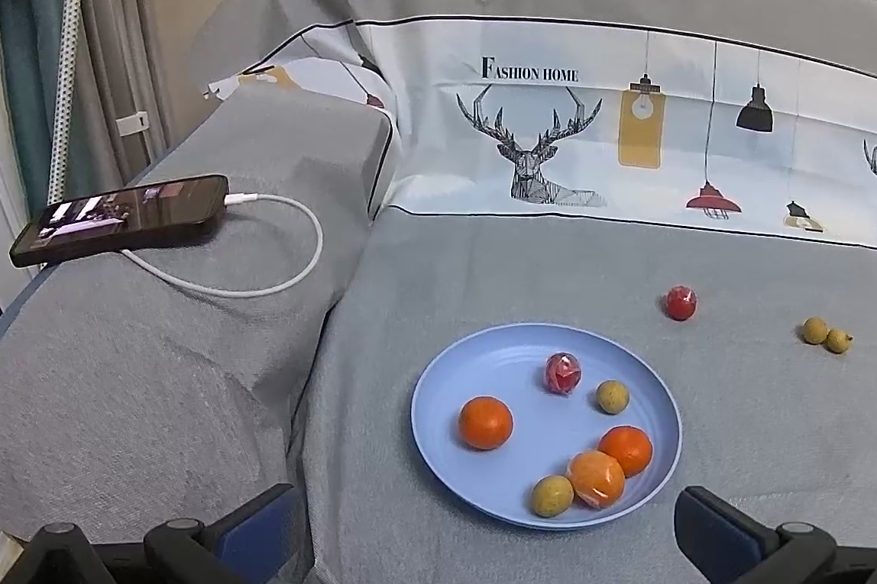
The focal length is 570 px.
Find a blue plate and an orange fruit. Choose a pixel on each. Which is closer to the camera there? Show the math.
Blue plate: pixel (498, 362), depth ≈ 46.8 cm
Orange fruit: pixel (625, 444), depth ≈ 38.6 cm
Depths: 38.6 < 46.8
Answer: orange fruit
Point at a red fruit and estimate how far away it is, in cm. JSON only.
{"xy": [561, 375], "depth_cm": 43.6}
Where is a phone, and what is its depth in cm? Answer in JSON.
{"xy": [171, 214], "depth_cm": 31.6}
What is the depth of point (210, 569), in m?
0.077
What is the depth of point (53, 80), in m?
0.538
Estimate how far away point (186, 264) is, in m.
0.311
